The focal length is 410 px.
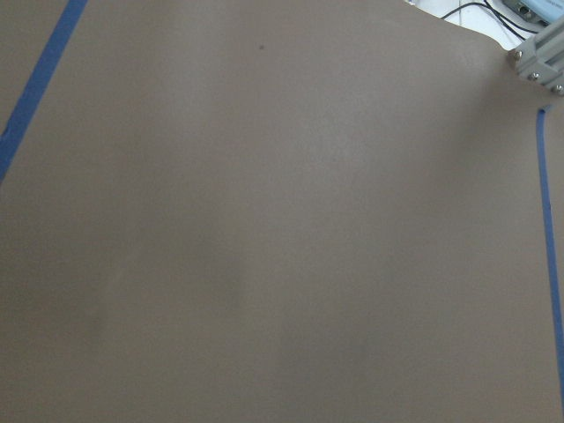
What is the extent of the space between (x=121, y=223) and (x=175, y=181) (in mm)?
40

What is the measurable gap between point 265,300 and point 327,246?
0.06 metres

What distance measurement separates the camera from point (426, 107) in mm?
344

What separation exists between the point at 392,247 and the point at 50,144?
22.2 centimetres

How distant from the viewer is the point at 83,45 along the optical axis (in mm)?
248

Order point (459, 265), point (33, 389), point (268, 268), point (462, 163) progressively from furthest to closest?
point (462, 163), point (459, 265), point (268, 268), point (33, 389)

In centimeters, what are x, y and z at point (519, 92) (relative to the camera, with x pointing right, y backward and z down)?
(23.2, -40.0, -11.8)

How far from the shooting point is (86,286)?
20.8 cm

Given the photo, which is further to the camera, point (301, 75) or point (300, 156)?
point (301, 75)

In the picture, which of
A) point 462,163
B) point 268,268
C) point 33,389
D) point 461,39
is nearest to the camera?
point 33,389

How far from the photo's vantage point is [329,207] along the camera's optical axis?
0.28m

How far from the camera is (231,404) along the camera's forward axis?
8.56 inches

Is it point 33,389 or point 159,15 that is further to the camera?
point 159,15

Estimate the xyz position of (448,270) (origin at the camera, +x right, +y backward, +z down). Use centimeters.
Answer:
(12.1, -29.9, 4.1)

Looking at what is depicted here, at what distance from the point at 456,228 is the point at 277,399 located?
187 mm

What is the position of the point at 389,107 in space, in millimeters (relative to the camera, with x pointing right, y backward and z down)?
(86, -328, -86)

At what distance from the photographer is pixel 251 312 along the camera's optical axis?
0.774 feet

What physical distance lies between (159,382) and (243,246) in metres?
0.09

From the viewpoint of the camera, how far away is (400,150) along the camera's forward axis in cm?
31.8

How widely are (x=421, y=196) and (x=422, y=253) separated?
45 mm

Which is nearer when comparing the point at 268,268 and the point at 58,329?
the point at 58,329

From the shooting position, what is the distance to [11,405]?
18.2cm

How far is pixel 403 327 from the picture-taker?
0.27 meters
